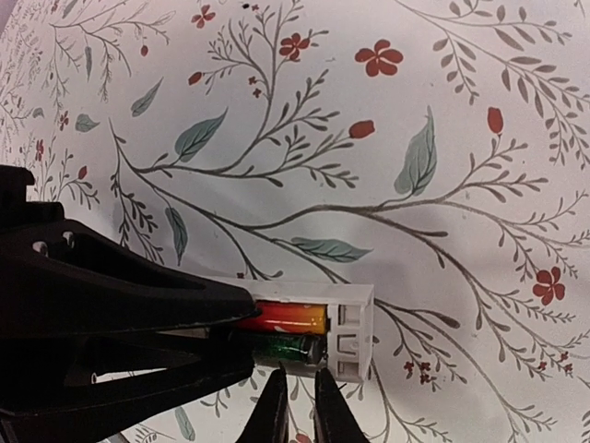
Question: Looking through the wrist camera, do I go up or down to face the dark green battery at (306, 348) head-on? Answer in a sentence.
Answer: In the camera picture, the vertical way to aim at the dark green battery is up.

